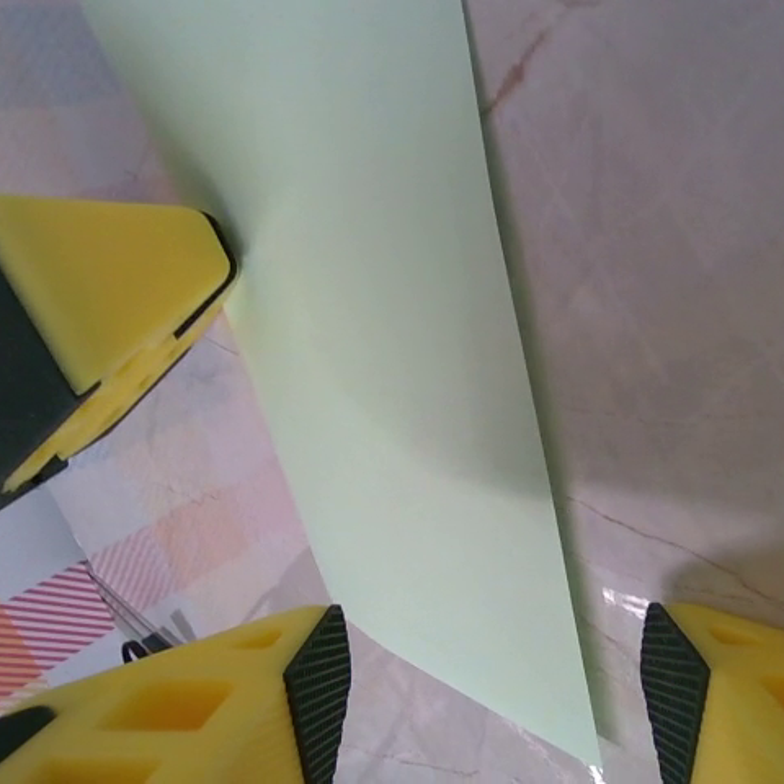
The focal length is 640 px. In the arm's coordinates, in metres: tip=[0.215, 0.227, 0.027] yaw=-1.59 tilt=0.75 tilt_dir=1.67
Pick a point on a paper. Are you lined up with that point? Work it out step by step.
Paper: at (378, 327)
Going straight down, the gripper lands at: (569, 566)
Gap right in the picture ≈ -0.043 m
Gap up in the picture ≈ 0.030 m
Picture right, in the arm's axes = (cos(yaw), sin(yaw)) = (cos(-1.59), sin(-1.59)) = (-0.019, -1.000)
Picture up, in the arm's axes = (-sin(yaw), cos(yaw)) = (1.000, -0.019)
Move = gap right · picture right + gap up · picture up = -0.043 · (-0.019, -1.000) + 0.030 · (1.000, -0.019) = (0.031, 0.042) m
Goal = tip + move = (0.215, 0.227) + (0.031, 0.042) = (0.246, 0.269) m
Length of the move = √(0.031² + 0.042²) = 0.052 m
Lined up (within 0.02 m)? 0.052 ≥ 0.02, so no
